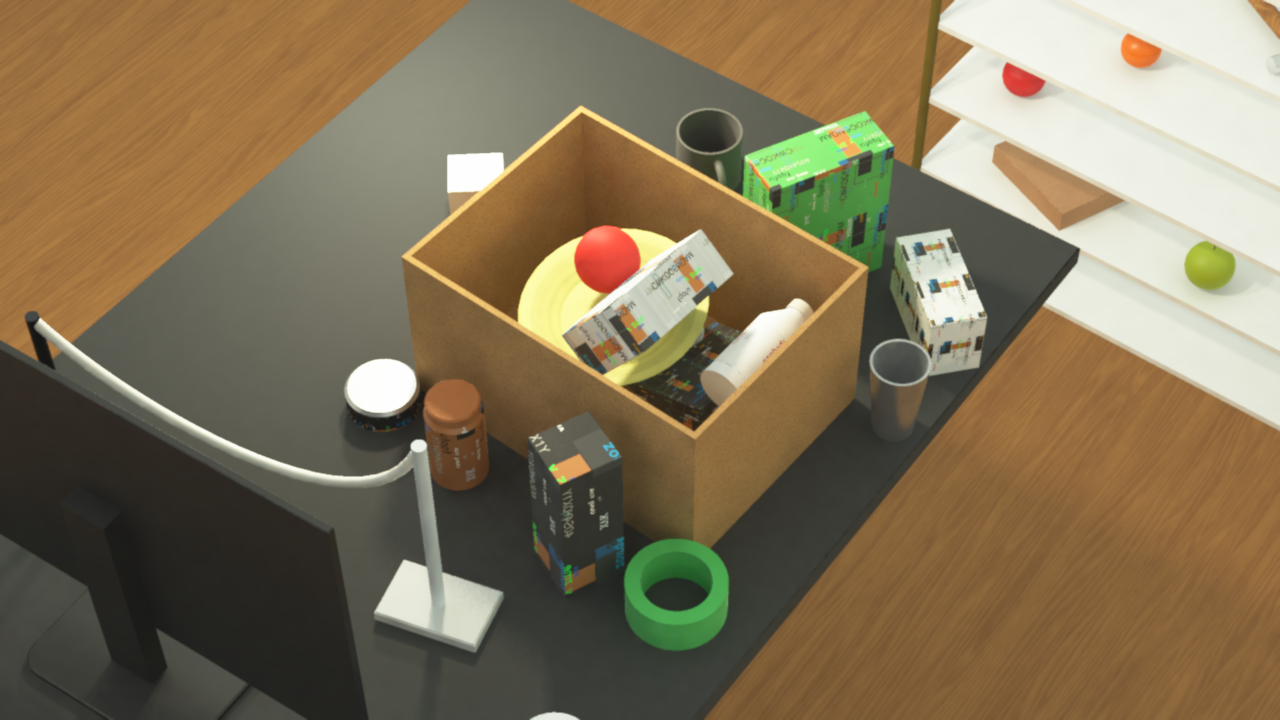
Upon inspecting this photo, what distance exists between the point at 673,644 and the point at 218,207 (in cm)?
187.9

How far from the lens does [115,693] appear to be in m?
2.347

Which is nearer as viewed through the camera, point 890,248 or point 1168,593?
point 890,248

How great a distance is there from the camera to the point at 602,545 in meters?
2.395

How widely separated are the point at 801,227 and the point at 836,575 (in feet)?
3.303

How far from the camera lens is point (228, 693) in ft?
7.698

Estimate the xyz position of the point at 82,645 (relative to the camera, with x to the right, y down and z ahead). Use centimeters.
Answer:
(-58.1, 29.8, 238.5)

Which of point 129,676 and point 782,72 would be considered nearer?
point 129,676

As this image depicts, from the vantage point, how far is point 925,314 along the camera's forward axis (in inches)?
101.48

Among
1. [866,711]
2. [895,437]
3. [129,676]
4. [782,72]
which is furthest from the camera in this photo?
[782,72]

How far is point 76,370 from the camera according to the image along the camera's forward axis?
2641mm

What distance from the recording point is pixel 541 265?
2.575m

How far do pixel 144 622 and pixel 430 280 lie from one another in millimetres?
468

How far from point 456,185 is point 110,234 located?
55.37 inches

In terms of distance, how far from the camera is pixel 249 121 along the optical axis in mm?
4139

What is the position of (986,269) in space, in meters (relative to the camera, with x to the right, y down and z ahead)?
(0.415, -0.108, 2.736)

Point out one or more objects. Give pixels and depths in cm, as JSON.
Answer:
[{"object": "cup", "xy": [897, 387], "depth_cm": 248.0}, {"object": "box", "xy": [648, 304], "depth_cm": 237.4}]

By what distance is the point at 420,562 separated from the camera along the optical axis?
2.464 m
